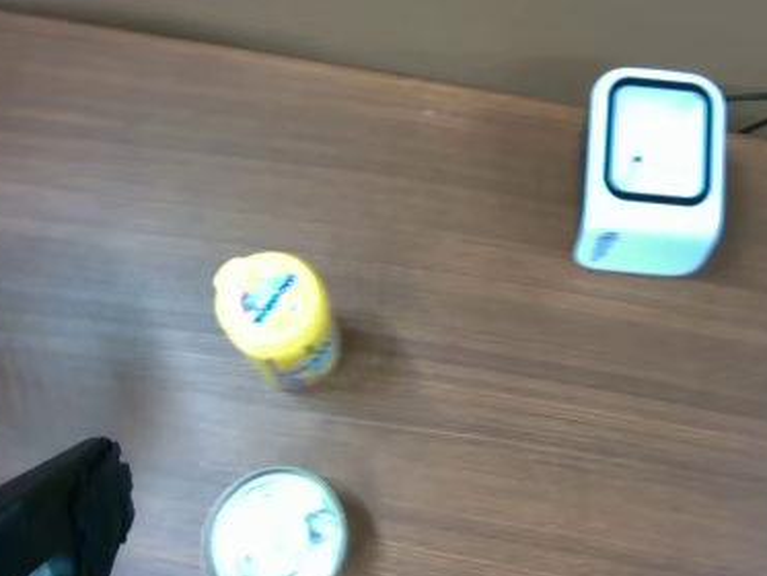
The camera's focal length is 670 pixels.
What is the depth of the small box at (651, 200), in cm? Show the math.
Actual size ≈ 13.8 cm
Opposite edges: (644, 272), (666, 70)
Size in pixels = √((666 − 644)² + (272 − 70)²) = 203 px
Depth = focal length × actual size / size in pixels = 670 × 13.8 / 203 = 45.5 cm
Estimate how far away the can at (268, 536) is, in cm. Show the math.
Actual size ≈ 7.8 cm
Opposite edges: (204, 536), (346, 536)
Size in pixels = 346 − 204 = 142 px
Depth = focal length × actual size / size in pixels = 670 × 7.8 / 142 = 36.8 cm
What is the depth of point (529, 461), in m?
0.41
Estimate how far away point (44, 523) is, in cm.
7.7
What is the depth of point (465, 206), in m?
0.50
